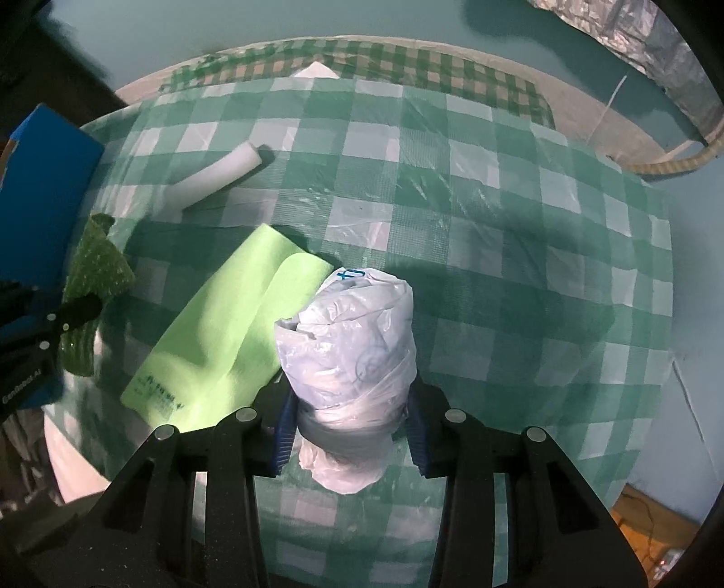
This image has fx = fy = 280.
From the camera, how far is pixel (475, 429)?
Around 2.7 inches.

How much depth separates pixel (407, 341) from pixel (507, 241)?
Around 2.2 inches.

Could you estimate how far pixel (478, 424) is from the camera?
Around 2.8 inches.

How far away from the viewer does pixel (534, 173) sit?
Around 5.9 inches.

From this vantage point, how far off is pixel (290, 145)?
Around 6.5 inches.

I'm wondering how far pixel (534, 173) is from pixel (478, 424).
Around 6.7 inches.

